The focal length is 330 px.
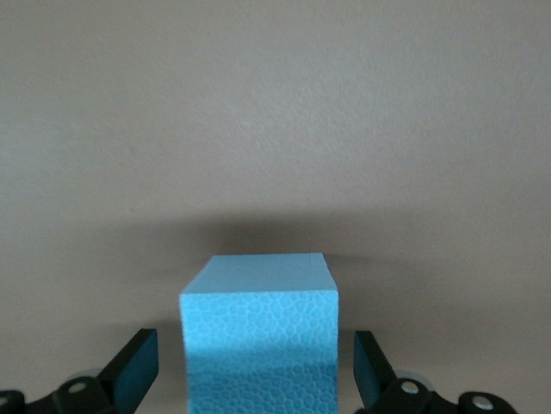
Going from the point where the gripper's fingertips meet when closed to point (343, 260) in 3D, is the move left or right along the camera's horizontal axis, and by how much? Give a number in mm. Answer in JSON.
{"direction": "right", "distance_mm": 43}

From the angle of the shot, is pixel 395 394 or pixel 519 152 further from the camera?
pixel 519 152

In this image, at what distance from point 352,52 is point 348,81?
0.52 inches

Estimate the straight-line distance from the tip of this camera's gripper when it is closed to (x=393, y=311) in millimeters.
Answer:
71

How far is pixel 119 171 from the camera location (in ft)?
0.534

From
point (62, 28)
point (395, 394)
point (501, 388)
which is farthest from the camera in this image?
point (501, 388)

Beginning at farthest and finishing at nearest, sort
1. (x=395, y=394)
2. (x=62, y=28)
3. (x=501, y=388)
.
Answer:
(x=501, y=388), (x=62, y=28), (x=395, y=394)

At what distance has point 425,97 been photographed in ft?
0.512

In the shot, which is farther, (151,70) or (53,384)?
(53,384)

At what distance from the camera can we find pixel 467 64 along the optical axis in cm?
15.4

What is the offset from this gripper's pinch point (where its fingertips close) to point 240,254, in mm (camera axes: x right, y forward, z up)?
(-9, 4, 40)

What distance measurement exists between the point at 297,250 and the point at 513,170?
0.112m

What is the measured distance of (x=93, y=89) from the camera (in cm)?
15.8

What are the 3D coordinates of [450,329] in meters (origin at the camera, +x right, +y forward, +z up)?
(0.089, 0.172, -0.062)

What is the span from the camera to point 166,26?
0.153 metres

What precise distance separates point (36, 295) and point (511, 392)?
25.5 cm

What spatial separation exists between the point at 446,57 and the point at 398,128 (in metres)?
0.038

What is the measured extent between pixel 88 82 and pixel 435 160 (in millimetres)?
170

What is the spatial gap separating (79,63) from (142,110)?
36mm

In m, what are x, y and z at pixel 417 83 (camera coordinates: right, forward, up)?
(0.065, 0.155, 0.060)

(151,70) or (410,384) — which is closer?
(410,384)

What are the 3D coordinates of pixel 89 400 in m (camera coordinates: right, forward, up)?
(-0.055, 0.096, -0.055)

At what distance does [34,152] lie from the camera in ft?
0.532

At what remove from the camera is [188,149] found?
6.34 inches

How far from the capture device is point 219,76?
0.513ft

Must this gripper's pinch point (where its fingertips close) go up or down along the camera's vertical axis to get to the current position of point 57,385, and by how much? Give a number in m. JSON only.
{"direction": "down", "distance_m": 0.032}

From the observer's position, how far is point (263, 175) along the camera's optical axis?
0.162 metres
